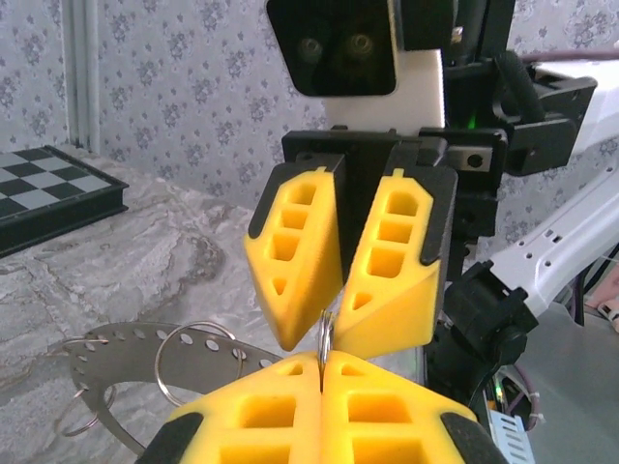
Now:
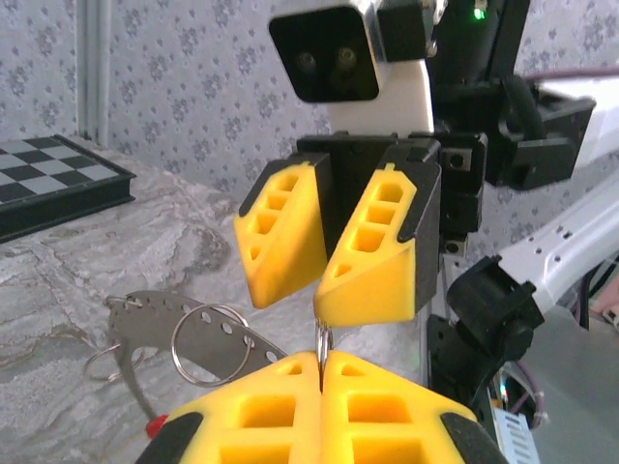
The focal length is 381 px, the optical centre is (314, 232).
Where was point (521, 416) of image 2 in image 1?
[517, 417]
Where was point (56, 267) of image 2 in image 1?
[50, 283]
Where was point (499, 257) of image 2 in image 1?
[491, 263]
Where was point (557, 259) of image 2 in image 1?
[547, 264]
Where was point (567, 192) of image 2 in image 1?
[560, 190]
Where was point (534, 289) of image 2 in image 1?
[526, 295]
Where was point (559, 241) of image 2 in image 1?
[549, 245]
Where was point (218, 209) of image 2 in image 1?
[212, 215]
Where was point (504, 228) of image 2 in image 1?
[499, 226]
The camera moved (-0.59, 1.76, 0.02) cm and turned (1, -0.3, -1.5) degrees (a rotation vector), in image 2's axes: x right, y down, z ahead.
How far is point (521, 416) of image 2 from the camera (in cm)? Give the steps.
In image 1: (517, 417)
Lens distortion: small
Corrected for the turn = (517, 417) rotated by (-1, 0.3, 1.5) degrees = (516, 431)
Shift in y = 431 - 416 = 15 px
Pixels from centre = 431 - 232 = 199 px
Depth = (focal length · move down - pixels from centre · move ahead) / shift = (381 · 1.76 - 199 · 0.02) / 15 = (670.56 - 3.98) / 15 = 666.58 / 15 = 44.4 cm
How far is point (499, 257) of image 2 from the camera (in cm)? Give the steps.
In image 1: (491, 263)
Lens distortion: small
Corrected for the turn = (491, 263) rotated by (-1, 0.3, 1.5) degrees = (493, 274)
Shift in y = 274 - 257 = 17 px
Pixels from centre = 274 - 232 = 42 px
Depth = (focal length · move down - pixels from centre · move ahead) / shift = (381 · 1.76 - 42 · 0.02) / 17 = (670.56 - 0.84) / 17 = 669.72 / 17 = 39.4 cm
